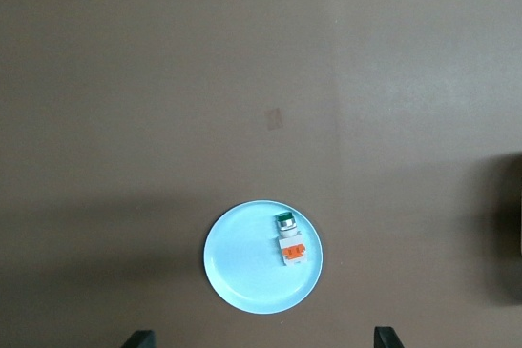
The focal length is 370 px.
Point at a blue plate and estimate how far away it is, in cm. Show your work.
Pixel: (247, 274)
Opposite edges: (204, 256), (322, 256)
Span in pixels = 322 - 204 = 118 px
Real span: about 18.3 cm
Distance = focal length * real span / span in pixels = 370 * 18.3 / 118 = 57.4 cm
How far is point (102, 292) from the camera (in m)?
0.593
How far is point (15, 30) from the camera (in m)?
0.529
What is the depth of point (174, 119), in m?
0.554
